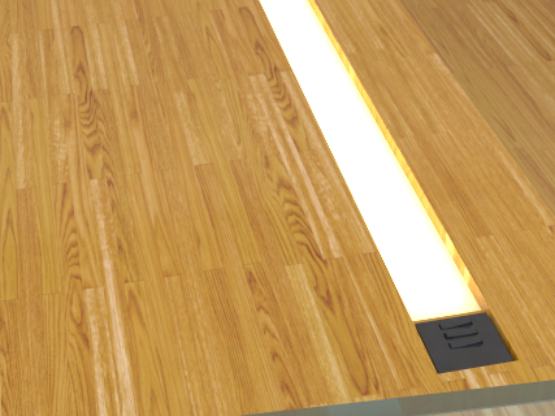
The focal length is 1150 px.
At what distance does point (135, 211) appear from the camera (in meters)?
1.50

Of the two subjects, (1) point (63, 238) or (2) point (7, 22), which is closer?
(1) point (63, 238)

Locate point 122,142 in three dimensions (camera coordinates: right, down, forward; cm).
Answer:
(-22, -9, 165)

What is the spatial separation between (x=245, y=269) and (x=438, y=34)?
1.37 m

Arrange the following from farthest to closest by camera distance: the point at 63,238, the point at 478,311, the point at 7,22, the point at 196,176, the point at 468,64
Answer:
the point at 468,64
the point at 7,22
the point at 196,176
the point at 63,238
the point at 478,311

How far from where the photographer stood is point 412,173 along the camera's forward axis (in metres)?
1.56

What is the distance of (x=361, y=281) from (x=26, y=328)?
0.39m

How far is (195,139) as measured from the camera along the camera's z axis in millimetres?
1647

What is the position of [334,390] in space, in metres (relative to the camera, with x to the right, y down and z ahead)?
(0.06, 0.19, 1.21)

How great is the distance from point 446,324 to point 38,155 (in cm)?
65

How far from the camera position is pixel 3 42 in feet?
6.32

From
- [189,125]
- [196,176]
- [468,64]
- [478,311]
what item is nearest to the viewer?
[478,311]

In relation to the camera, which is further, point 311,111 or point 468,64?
point 468,64

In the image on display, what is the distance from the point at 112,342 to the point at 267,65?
26.9 inches

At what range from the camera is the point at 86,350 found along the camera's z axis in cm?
128

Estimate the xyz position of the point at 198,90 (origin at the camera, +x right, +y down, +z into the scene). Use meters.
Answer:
(-0.12, -0.18, 1.77)

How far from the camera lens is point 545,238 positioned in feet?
4.68

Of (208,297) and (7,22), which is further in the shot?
(7,22)

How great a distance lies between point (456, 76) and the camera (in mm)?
2443

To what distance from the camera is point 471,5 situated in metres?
2.73

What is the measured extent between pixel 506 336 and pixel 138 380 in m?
0.41

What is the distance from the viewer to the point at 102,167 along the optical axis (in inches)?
62.7

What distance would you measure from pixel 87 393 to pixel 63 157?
1.60 ft
